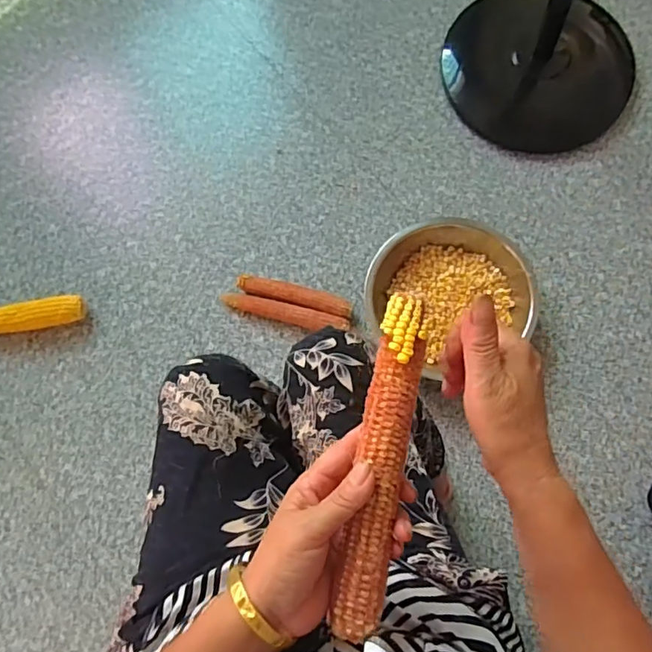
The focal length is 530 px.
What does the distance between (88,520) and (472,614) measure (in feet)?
2.29

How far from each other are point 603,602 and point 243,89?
1.09 m

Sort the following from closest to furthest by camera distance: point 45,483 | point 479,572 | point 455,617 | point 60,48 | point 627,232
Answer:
point 455,617 → point 479,572 → point 45,483 → point 627,232 → point 60,48

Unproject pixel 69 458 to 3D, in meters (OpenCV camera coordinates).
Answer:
(-0.433, 0.232, 0.896)

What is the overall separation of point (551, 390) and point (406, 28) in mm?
795

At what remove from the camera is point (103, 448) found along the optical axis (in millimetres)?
902

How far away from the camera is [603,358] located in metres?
0.92

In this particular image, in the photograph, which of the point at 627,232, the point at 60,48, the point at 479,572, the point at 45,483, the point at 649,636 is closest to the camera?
the point at 649,636

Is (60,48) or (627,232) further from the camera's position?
(60,48)

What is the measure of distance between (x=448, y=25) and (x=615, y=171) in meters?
0.45

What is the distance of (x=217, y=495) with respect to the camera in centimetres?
48.7

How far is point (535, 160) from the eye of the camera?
103.7 centimetres

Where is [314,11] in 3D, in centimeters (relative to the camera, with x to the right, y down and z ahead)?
(-2.0, -64.7, 116.8)

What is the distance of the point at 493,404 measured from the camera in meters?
0.30

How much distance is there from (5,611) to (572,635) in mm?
886

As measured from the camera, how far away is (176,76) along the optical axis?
1.13 meters

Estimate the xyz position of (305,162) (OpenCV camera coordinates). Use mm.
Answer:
(-35, -307, 1056)

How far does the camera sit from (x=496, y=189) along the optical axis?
1017 mm

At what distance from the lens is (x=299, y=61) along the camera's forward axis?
3.720 feet

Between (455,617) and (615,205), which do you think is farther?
(615,205)

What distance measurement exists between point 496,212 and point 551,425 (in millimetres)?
404

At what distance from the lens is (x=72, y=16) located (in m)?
1.20
